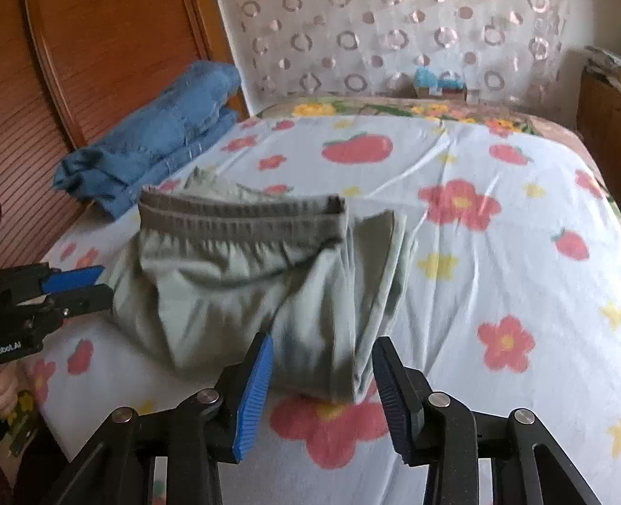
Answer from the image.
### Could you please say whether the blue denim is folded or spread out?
It is folded.

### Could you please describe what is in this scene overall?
A pale grey-green garment lies on a surface covered with a white cloth, with blue denim stacked behind it at the left. Black gripper jaws with blue pads reach in from the bottom and left edges. In the background are a curtain with circles on it and brown wooden furniture.

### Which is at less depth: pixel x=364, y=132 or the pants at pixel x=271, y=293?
The pants at pixel x=271, y=293

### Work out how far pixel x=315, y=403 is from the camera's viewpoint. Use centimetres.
~12.8 centimetres

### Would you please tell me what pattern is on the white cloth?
It has red and yellow flowers and red strawberries printed on it.

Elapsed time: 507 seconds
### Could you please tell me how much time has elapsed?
507 seconds

